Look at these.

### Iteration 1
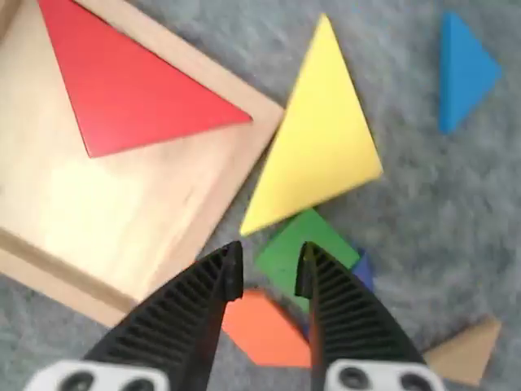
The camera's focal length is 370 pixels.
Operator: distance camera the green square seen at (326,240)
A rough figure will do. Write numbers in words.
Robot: sixteen centimetres

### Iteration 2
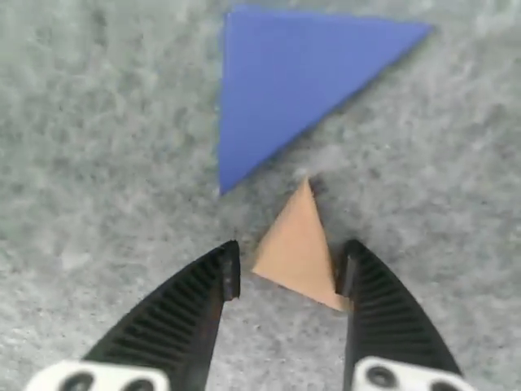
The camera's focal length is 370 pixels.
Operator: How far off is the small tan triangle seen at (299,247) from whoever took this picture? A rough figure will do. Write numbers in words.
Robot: eleven centimetres
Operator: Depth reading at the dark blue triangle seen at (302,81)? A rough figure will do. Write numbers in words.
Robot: nine centimetres
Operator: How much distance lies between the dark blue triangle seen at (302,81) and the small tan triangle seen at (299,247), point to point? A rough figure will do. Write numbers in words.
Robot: five centimetres
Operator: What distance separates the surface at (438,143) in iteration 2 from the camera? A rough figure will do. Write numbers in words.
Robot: ten centimetres
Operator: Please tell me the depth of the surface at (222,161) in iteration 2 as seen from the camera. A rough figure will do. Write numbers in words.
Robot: ten centimetres

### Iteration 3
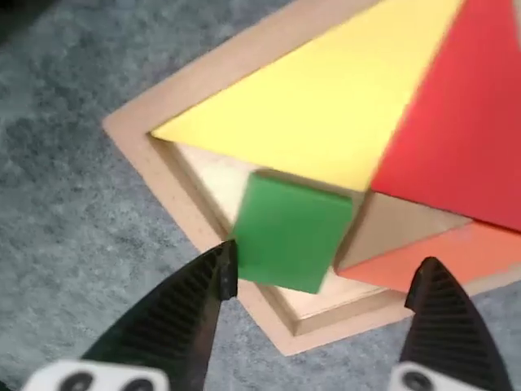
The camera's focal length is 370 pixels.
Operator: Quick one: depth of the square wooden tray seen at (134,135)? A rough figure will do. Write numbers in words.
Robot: eleven centimetres
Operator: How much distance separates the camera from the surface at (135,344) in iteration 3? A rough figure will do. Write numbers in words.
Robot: eight centimetres
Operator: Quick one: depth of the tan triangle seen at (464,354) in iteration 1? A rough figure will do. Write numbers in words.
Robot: eighteen centimetres
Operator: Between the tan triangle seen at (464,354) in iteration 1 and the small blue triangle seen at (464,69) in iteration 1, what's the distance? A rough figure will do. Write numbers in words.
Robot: thirteen centimetres
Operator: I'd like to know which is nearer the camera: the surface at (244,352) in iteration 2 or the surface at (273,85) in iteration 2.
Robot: the surface at (273,85) in iteration 2
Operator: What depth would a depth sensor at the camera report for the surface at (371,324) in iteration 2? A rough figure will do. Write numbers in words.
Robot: nine centimetres
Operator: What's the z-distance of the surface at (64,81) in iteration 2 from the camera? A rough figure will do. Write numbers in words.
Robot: ten centimetres
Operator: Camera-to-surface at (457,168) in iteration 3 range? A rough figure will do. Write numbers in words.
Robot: eleven centimetres
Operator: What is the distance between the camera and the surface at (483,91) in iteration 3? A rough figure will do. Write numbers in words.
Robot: ten centimetres
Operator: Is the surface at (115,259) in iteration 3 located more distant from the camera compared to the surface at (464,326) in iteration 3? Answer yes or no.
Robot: yes
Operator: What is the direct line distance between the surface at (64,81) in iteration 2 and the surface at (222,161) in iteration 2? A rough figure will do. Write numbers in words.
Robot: five centimetres
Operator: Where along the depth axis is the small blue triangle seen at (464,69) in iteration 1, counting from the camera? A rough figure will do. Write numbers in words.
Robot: sixteen centimetres
